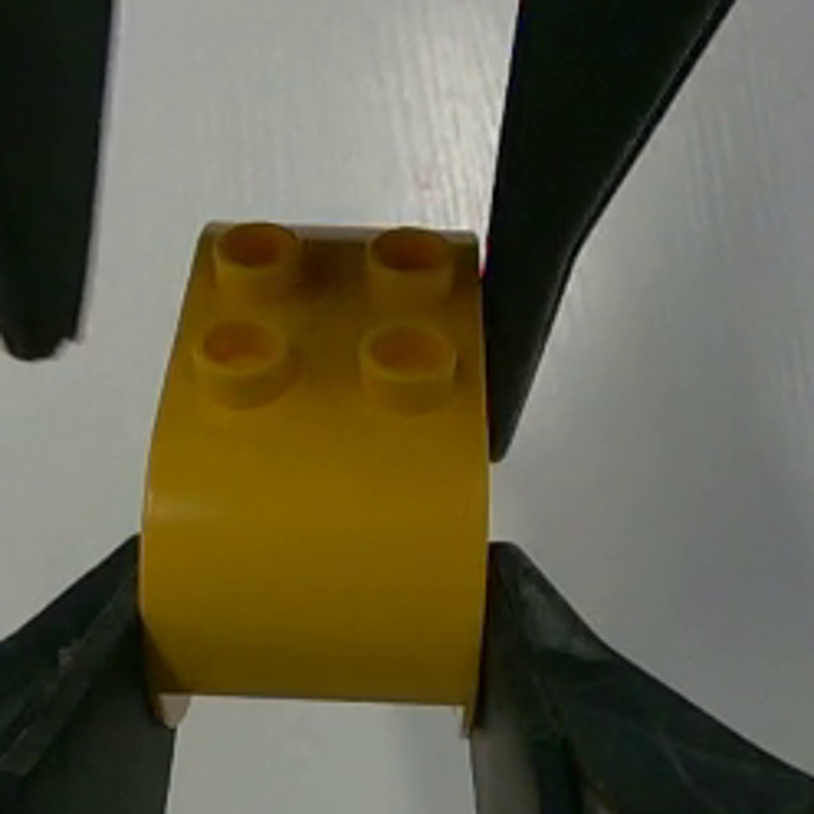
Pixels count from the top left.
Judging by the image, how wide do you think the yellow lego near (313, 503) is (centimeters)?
3.2 cm
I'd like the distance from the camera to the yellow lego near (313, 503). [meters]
0.118 m
